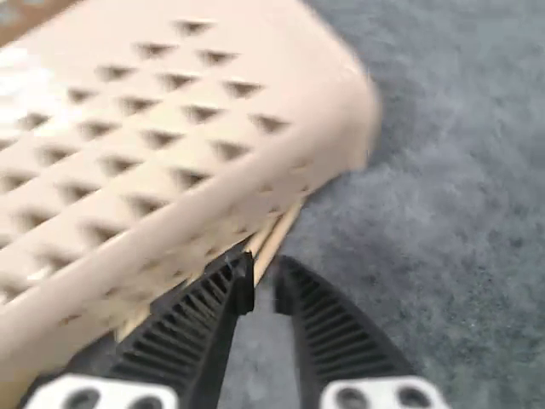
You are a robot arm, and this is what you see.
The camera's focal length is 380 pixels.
Which of pixel [521, 133] and pixel [214, 308] is at the front, depth-wise? Answer: Pixel [214, 308].
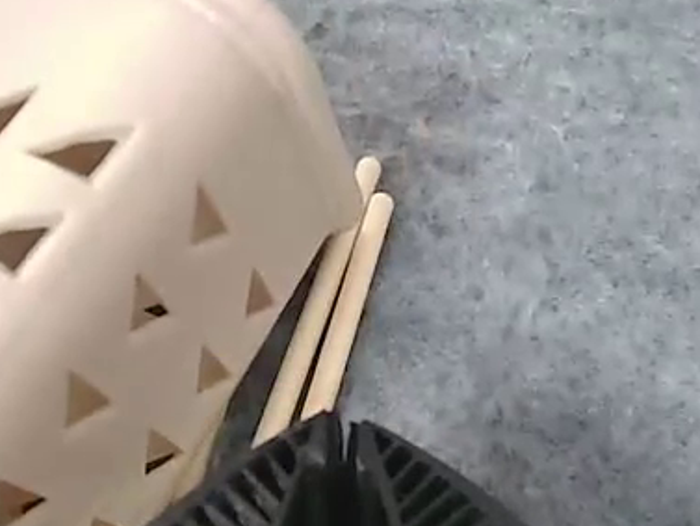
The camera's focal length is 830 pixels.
Which of pixel [374, 523] and pixel [309, 305] is at the front, depth-wise? Answer: Pixel [374, 523].
